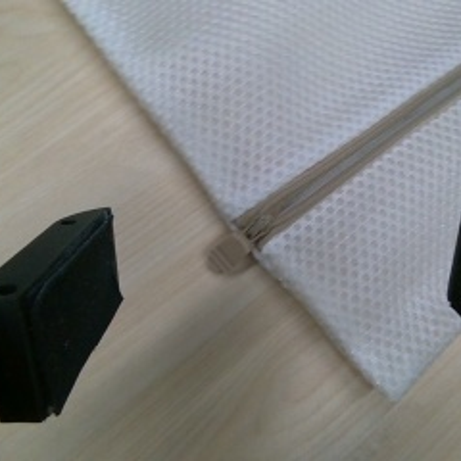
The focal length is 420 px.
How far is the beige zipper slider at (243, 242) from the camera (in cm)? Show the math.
Actual size ≈ 3.0 cm
Edges: (214, 272), (268, 217)
Size in pixels = √((268 - 214)² + (272 - 217)²) = 77 px
Distance = focal length · actual size / size in pixels = 420 · 3.0 / 77 = 16.4 cm
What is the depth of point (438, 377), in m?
0.161
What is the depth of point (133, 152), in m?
0.161
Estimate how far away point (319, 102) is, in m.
0.176
